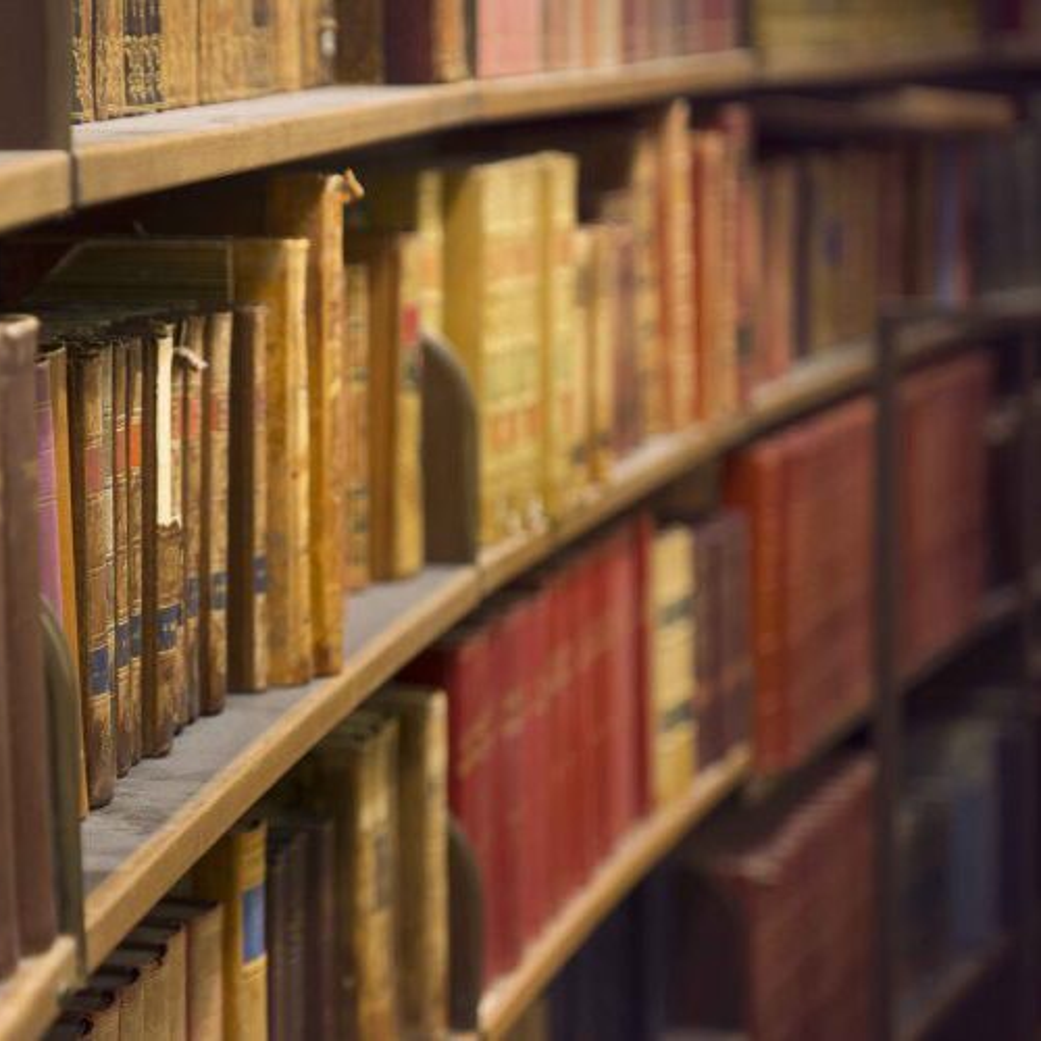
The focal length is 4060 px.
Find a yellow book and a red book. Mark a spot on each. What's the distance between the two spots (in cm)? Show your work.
Yellow book: at (321, 386), depth ≈ 214.2 cm
Red book: at (473, 765), depth ≈ 248.9 cm
Gap across the image ≈ 24.8 cm
Depth gap = 248.9 − 214.2 = 34.7 cm
Total distance = √(gap across the image² + depth gap²) = √(24.8² + 34.7²) = 42.7 cm
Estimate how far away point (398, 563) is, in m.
2.364
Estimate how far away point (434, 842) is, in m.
2.387
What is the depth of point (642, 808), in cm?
289.0
